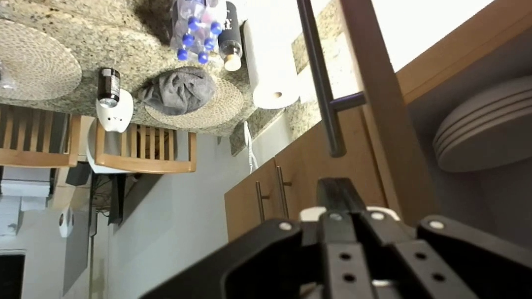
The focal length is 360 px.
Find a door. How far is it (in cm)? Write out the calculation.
Pixel: (388, 109)
Edges: (364, 111), (404, 99)
Apparent size = √((404 - 364)² + (111 - 99)²) = 42 px
Actual size ≈ 2.2 cm
Distance from the camera = focal length · actual size / apparent size = 360 · 2.2 / 42 = 18.9 cm
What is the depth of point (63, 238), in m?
3.883
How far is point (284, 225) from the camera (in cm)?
12.0
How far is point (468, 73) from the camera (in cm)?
51.9
